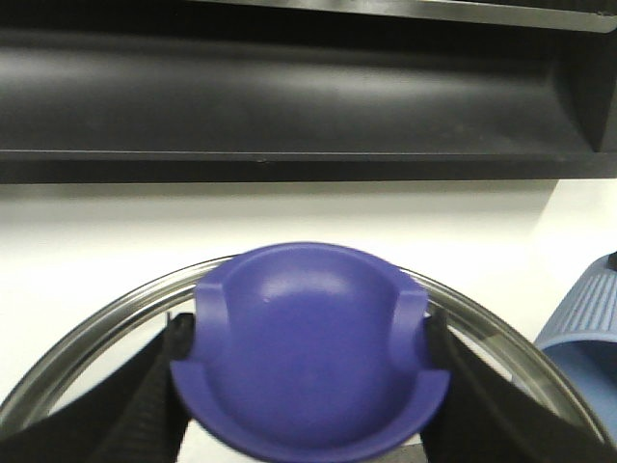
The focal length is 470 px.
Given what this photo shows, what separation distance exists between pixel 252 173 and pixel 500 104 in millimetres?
227

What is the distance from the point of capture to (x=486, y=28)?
1.327 feet

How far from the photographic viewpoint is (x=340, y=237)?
17.47 inches

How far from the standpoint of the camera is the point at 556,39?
42.0cm

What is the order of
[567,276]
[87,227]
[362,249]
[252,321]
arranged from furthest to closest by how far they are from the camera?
[567,276] → [362,249] → [87,227] → [252,321]

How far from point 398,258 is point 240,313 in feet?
1.192

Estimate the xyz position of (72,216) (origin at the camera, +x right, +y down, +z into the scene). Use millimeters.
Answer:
(-188, 3, 382)

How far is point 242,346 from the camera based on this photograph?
109mm

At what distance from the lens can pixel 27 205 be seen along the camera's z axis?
1.221 ft

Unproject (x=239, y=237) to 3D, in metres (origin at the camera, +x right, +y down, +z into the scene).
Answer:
(-0.061, 0.022, 0.420)

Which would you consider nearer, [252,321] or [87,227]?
[252,321]

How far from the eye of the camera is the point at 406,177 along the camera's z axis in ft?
1.220

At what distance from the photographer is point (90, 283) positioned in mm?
396

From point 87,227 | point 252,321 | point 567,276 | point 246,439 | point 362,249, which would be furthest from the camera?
point 567,276

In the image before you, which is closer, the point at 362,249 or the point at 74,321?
the point at 74,321

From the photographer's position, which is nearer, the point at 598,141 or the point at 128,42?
the point at 128,42

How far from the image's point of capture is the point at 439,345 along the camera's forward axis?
0.105 meters

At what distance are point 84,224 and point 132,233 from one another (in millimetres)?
37

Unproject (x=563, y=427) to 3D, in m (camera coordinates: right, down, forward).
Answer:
(0.038, 0.032, 0.072)

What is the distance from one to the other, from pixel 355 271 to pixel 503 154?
12.14 inches

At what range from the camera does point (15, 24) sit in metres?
0.317

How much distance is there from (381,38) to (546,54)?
0.518ft

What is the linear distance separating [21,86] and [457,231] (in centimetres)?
38.4
